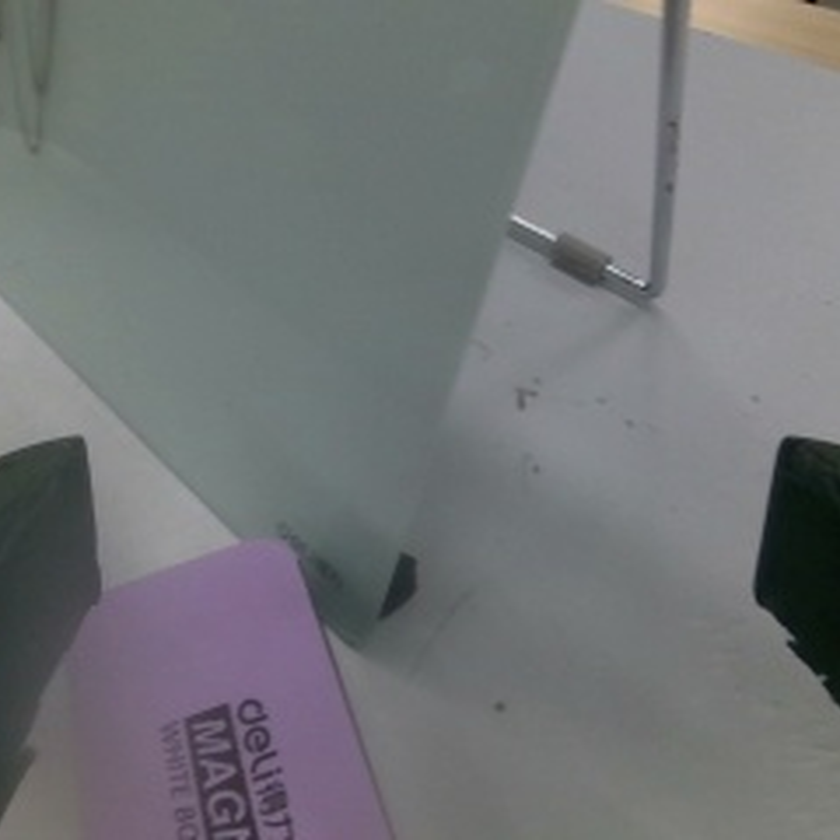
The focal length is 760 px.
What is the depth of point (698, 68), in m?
0.330
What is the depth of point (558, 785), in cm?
15.3
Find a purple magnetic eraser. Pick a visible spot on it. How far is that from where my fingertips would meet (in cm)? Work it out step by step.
Where the fingertips would meet: at (415, 478), depth ≈ 11.2 cm
Purple magnetic eraser: at (218, 747), depth ≈ 13.5 cm
Forward = object depth − fingertip depth = 13.5 − 11.2 = 2.3 cm
Right of the fingertips ≈ -3.3 cm
Down from the fingertips ≈ 5.0 cm
Distance = √(forward² + right² + down²) = √(2.3² + (-3.3)² + 5.0²) = 6.4 cm
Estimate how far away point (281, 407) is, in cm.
16.5
